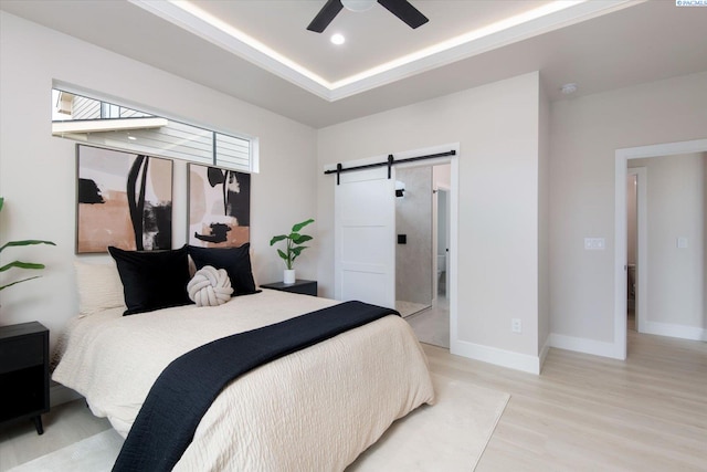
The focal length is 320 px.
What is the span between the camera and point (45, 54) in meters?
2.27

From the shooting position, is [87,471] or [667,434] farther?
[667,434]

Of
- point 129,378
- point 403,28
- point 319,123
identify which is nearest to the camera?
point 129,378

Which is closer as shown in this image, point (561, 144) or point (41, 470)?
point (41, 470)

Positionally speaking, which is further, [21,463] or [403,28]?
[403,28]

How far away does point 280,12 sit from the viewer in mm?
2322

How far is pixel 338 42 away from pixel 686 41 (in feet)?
8.59

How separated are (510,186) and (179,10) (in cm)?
299

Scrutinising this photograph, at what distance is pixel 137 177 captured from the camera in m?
2.68

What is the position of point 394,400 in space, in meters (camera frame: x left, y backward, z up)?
(-0.25, -1.93, -1.00)

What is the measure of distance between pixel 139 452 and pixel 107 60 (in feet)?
9.26

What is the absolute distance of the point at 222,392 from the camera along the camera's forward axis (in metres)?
1.22

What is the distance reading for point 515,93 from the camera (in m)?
2.91

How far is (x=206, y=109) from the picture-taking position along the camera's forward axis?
125 inches

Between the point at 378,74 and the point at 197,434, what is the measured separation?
3.13 m

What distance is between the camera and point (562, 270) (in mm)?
3465

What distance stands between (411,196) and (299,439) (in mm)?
4528

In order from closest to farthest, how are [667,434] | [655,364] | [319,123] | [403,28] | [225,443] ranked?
[225,443], [667,434], [403,28], [655,364], [319,123]

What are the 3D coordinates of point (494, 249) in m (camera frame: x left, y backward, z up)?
(-1.35, -3.06, -0.13)

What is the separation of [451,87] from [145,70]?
2.80m

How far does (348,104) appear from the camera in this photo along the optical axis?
3600mm

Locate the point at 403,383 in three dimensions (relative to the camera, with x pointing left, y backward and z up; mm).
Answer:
(-319, -2018, -933)

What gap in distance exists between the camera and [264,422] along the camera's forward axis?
126 centimetres
